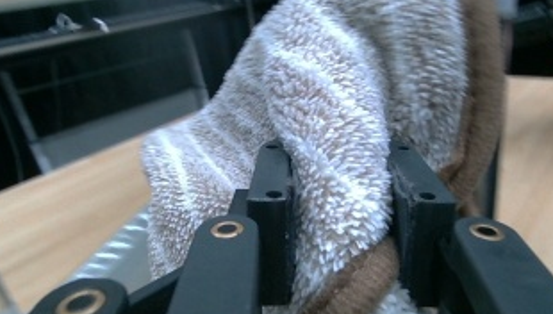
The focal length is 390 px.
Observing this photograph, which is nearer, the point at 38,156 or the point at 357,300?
the point at 357,300

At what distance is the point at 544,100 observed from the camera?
450 millimetres

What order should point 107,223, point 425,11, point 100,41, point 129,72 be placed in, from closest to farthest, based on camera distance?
1. point 425,11
2. point 107,223
3. point 100,41
4. point 129,72

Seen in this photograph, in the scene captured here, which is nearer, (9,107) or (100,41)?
(100,41)

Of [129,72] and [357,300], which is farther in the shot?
[129,72]

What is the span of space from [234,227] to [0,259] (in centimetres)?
36.1

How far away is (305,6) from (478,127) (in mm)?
63

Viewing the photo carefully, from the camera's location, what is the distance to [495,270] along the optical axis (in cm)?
5.8

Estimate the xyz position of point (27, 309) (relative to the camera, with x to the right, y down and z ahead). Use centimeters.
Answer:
(-17.3, 10.6, 28.0)

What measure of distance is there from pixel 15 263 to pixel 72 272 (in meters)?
0.066

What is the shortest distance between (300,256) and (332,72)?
0.154 ft

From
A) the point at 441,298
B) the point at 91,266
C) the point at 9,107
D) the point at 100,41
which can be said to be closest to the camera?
the point at 441,298

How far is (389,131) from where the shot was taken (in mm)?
111

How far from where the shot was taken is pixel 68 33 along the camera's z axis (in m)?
1.307

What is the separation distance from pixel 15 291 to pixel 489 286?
0.345 m

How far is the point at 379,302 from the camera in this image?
0.255 ft

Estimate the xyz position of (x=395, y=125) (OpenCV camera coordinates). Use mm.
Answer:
(34, -9, 110)

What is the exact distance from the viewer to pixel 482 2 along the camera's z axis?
3.79 inches

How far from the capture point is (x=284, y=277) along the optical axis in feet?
0.262

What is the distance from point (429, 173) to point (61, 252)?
0.342 metres

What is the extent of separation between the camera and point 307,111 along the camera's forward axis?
0.097 meters

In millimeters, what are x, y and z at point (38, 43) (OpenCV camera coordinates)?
(-712, -340, 1186)

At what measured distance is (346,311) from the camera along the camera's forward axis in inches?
2.97
